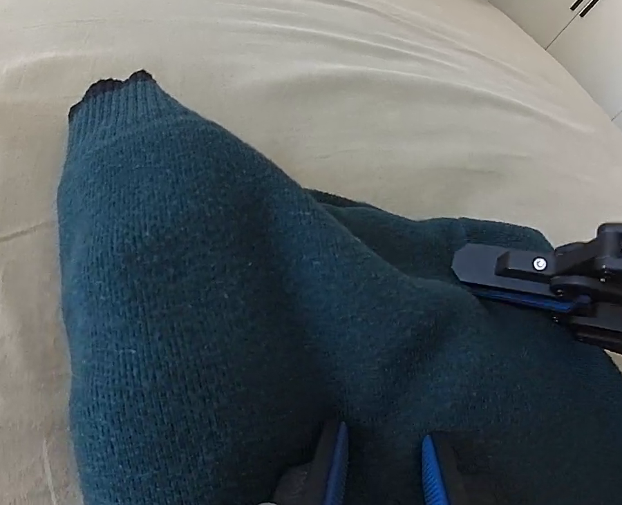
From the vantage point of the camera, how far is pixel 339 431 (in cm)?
10.4

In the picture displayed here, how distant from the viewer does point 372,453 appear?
4.44 inches

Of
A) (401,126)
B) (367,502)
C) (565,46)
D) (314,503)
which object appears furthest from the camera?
(565,46)

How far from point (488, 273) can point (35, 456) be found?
0.569 feet

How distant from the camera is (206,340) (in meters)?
0.099

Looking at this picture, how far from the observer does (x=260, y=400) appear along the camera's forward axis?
0.329ft

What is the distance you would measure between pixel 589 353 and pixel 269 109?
0.210 m

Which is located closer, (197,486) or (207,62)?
(197,486)

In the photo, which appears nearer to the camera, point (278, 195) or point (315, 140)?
point (278, 195)

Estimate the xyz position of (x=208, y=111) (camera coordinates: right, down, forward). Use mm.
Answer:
(-56, -76, 215)

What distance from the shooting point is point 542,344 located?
15.1 centimetres

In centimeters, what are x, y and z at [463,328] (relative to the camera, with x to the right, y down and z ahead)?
(5.4, 2.6, 14.3)

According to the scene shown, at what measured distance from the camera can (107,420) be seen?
0.085 meters

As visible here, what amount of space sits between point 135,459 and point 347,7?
1.550 feet

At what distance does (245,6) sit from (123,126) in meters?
0.264

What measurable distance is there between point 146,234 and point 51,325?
0.171ft

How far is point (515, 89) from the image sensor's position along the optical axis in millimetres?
468

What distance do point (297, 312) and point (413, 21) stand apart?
1.610ft

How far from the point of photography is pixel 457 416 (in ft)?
0.404

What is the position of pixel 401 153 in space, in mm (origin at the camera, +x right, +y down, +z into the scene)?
(55, -63, 259)

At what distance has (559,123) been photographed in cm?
47.6

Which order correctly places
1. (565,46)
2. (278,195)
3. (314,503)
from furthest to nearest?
(565,46) → (278,195) → (314,503)

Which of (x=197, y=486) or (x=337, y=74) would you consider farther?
(x=337, y=74)
